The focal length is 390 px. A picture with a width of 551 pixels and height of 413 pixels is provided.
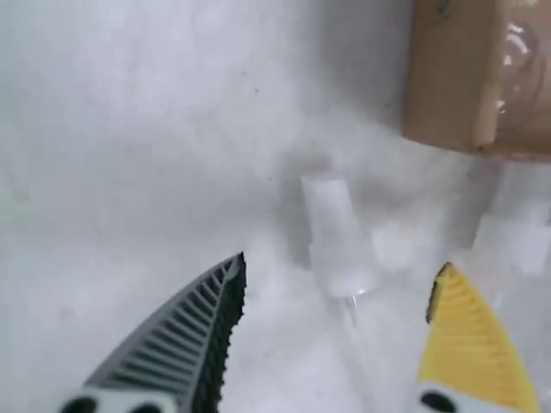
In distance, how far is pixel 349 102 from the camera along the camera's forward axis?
5.57 inches

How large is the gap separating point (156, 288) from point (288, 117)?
0.083m

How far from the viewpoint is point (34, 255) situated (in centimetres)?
14.7

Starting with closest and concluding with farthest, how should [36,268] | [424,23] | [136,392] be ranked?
[136,392] → [424,23] → [36,268]

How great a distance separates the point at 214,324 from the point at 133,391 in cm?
2.5

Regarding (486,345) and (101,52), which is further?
(101,52)

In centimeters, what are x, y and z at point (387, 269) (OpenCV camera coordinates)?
(4.4, 2.5, 15.4)

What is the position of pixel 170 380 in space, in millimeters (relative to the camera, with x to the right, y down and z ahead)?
(-22, 36, 80)

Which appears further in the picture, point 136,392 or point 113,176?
point 113,176

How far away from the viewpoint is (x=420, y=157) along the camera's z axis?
14.6 cm

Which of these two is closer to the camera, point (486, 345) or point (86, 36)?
point (486, 345)

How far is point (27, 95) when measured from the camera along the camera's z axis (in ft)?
0.449

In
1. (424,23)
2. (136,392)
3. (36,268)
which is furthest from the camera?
(36,268)

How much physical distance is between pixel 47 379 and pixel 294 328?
0.333ft

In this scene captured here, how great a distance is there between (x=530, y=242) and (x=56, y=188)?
0.183m

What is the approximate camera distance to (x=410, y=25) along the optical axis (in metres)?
0.137

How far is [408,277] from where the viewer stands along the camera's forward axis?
0.155m

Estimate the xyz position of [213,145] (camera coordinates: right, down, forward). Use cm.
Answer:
(-2.3, -2.3, 14.2)

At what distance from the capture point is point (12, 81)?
0.136 m

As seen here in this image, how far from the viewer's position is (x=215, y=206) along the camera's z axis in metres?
0.147

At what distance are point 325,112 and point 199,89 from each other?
46 millimetres

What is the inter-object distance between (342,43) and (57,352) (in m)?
0.161

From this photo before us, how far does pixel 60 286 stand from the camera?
0.150 m
